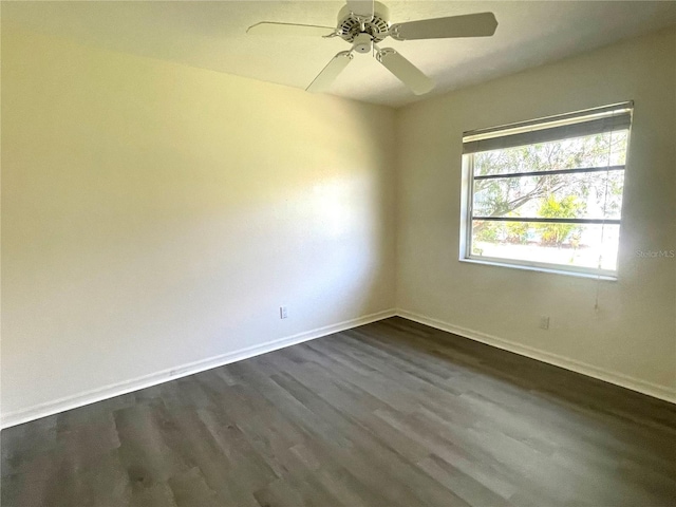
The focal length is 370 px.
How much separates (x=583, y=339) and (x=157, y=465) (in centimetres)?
308

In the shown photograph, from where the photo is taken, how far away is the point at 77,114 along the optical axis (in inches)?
96.3

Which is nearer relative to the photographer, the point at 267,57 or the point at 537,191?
the point at 267,57

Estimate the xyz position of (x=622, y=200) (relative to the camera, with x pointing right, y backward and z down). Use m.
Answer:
(2.02, -2.62, -0.38)

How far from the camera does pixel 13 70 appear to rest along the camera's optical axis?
2.23m

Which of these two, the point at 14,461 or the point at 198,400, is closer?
the point at 14,461

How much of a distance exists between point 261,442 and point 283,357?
46.9 inches

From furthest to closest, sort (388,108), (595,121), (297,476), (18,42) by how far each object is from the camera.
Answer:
(388,108)
(595,121)
(18,42)
(297,476)

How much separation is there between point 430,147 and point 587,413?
2719 mm

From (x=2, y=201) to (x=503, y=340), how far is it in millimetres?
3949

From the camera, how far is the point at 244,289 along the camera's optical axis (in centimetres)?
331

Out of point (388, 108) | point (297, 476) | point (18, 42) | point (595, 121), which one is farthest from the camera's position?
point (388, 108)

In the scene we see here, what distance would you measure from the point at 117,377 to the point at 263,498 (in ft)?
5.39

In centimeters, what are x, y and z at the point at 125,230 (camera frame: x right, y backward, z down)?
(-155, -268, -17)

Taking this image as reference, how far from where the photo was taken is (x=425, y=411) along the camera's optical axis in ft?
7.99

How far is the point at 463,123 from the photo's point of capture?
356 cm

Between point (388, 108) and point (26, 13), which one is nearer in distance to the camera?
point (26, 13)

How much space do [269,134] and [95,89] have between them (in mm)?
1309

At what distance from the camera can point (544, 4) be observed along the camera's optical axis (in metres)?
2.02

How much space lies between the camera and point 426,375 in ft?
9.63

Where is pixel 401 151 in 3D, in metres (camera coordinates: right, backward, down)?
(0.73, -4.22, -1.17)

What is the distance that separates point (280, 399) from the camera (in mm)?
2631

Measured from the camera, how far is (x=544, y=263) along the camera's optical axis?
317 centimetres
